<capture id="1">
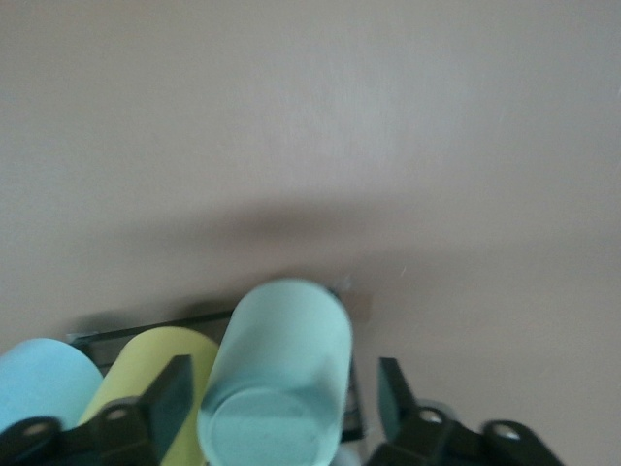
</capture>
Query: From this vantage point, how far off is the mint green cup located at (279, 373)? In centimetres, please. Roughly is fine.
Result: About 15 centimetres
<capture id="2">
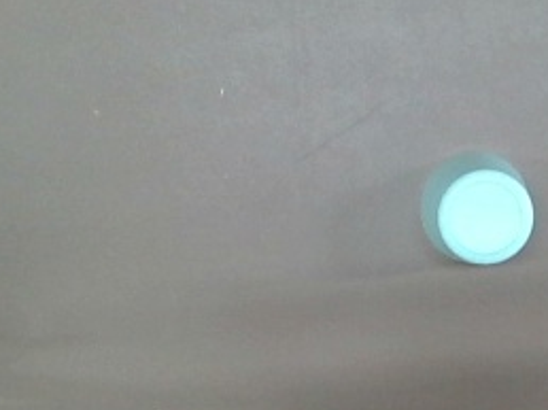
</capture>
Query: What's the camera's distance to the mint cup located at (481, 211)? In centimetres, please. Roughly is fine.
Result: About 47 centimetres
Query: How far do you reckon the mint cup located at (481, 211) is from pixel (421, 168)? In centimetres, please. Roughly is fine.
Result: About 9 centimetres
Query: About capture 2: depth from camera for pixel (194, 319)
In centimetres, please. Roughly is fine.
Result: About 59 centimetres
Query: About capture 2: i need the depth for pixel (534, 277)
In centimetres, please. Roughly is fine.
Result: About 55 centimetres
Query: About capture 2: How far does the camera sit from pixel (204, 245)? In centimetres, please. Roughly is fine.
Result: About 58 centimetres
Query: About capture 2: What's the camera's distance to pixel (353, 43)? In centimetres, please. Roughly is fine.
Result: About 56 centimetres
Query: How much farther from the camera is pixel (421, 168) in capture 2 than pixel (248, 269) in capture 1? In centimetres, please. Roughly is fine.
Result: 26 centimetres
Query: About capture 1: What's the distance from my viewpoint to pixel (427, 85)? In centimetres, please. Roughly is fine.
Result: About 27 centimetres
